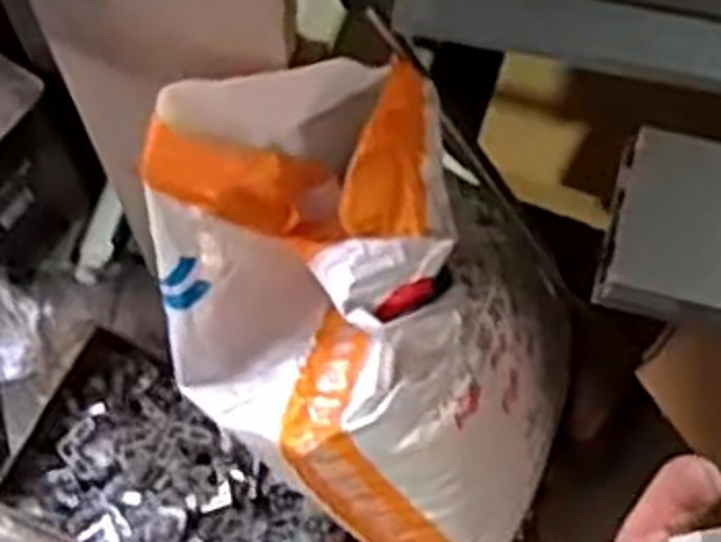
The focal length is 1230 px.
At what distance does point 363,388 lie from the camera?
110.2 cm

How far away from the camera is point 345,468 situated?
45.29 inches

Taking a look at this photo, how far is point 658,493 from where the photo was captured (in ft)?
1.253

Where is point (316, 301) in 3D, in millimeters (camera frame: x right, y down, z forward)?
(-42, 30, 1177)

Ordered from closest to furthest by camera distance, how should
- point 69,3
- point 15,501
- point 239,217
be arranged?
point 69,3
point 239,217
point 15,501

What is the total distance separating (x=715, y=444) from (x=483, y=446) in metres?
0.229

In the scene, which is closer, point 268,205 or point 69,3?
point 69,3

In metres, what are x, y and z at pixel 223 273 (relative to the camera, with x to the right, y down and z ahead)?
(-0.127, 0.002, 1.151)

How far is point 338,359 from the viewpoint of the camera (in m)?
1.155

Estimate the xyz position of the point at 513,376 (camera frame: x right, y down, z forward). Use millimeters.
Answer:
(156, 107, 1241)

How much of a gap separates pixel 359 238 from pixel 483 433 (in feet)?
0.888

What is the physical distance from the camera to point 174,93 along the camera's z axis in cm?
100.1

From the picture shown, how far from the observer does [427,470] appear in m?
1.185

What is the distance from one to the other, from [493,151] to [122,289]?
54.6 cm

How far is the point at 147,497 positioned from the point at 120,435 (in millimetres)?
86

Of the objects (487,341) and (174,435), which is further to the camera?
(174,435)

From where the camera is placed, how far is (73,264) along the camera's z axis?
5.316 feet

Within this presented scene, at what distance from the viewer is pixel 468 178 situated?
1.217 m

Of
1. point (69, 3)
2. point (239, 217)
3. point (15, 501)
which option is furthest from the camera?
point (15, 501)

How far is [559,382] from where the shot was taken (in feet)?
4.641

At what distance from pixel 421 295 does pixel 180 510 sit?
544 mm

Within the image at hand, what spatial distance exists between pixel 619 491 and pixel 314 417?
0.561 m

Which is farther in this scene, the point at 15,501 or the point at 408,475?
the point at 15,501
